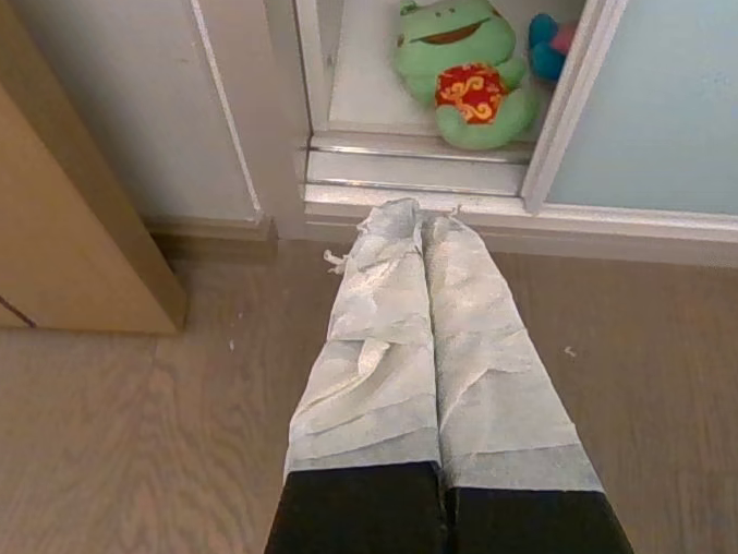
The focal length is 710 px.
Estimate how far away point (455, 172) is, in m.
0.76
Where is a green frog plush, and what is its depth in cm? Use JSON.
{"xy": [461, 71], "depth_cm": 72.0}
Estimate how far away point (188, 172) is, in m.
0.66
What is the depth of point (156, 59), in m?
0.51
